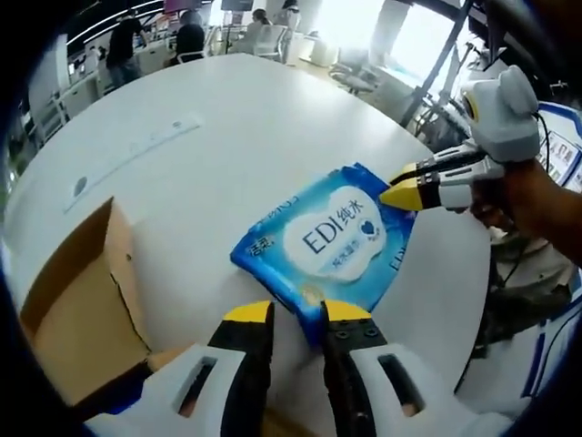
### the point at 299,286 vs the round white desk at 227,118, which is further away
The round white desk at 227,118.

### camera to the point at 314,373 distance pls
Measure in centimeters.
It's roughly 12.3 cm from the lens.

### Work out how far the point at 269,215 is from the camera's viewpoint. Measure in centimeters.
15.5 cm.

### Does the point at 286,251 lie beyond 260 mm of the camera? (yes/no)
no

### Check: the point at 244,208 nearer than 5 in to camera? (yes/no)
no

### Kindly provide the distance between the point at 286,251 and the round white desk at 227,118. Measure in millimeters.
I get 267 mm.

